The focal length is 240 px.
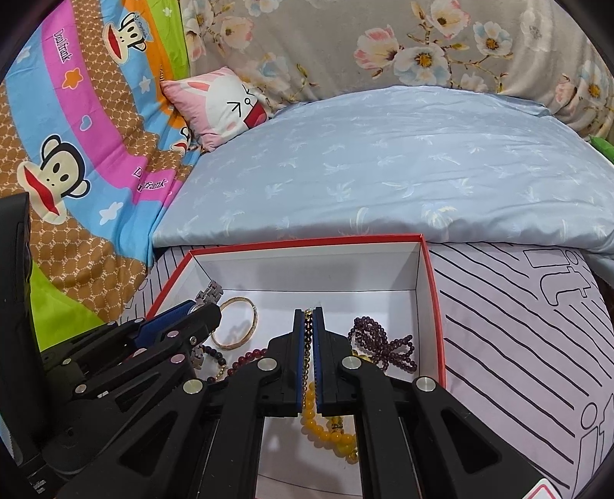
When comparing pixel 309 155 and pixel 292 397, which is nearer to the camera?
pixel 292 397

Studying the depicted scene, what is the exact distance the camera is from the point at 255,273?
232 mm

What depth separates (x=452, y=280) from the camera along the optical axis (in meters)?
0.193

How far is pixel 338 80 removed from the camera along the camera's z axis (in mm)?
767

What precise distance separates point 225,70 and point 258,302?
1019 millimetres

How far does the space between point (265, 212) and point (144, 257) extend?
0.257 meters

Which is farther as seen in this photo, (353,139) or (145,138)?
(145,138)

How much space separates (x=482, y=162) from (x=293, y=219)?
0.302 m

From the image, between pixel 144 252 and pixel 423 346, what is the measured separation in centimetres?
44.3

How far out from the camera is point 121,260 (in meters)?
0.368

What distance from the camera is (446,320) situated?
168mm

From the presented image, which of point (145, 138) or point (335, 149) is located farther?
point (145, 138)

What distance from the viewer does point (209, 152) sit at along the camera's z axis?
72.7 centimetres

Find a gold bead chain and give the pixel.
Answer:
[307,346]

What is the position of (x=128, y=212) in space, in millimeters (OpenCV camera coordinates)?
(-386, -85, 408)

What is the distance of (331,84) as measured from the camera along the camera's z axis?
2.597 feet

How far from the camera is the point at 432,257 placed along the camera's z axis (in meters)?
0.220

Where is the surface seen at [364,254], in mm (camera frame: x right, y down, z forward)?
(46, 4, 187)
